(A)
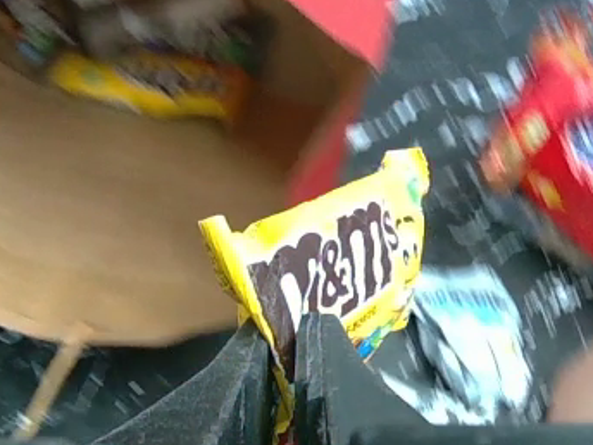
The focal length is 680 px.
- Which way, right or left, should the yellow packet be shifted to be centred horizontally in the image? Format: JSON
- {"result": "right"}
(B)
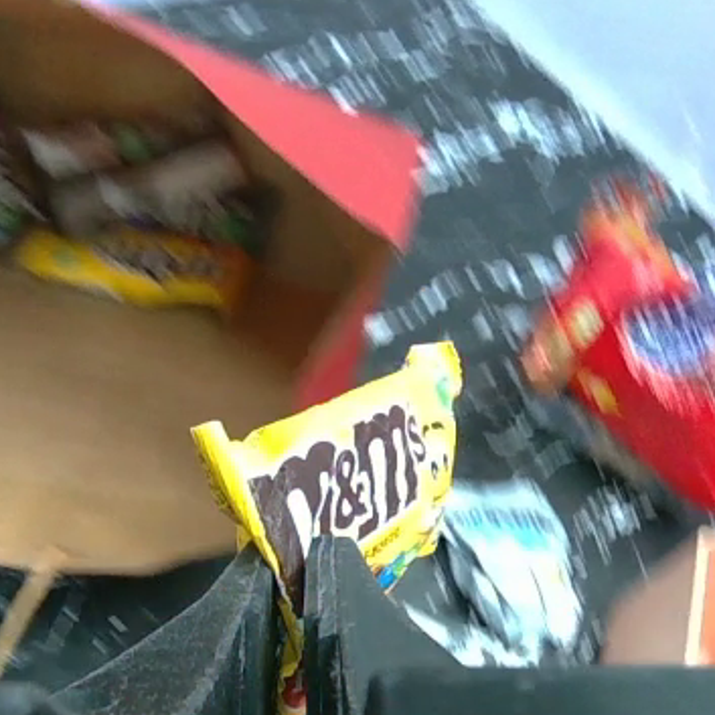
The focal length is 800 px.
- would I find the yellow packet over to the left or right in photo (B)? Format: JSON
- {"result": "left"}
